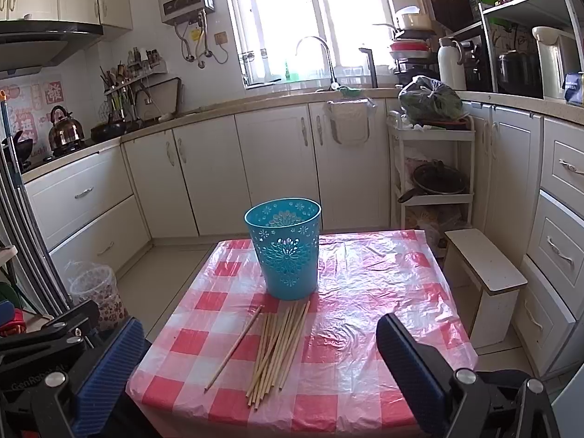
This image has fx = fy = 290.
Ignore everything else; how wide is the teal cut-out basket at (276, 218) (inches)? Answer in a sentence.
Width-wise, the teal cut-out basket at (276, 218) comes in at 4.3 in.
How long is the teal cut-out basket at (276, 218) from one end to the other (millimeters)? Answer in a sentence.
The estimated length of the teal cut-out basket at (276, 218) is 190 mm.
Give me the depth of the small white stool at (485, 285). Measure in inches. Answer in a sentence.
From the lens, the small white stool at (485, 285) is about 24.7 in away.
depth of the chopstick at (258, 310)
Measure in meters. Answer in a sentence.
Measured from the camera, the chopstick at (258, 310) is 0.506 m away.
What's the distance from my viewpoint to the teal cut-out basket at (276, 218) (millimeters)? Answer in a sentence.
From where the picture was taken, the teal cut-out basket at (276, 218) is about 558 mm away.
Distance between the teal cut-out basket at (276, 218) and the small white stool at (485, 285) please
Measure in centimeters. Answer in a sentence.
The Euclidean distance from the teal cut-out basket at (276, 218) to the small white stool at (485, 285) measures 64.3 cm.
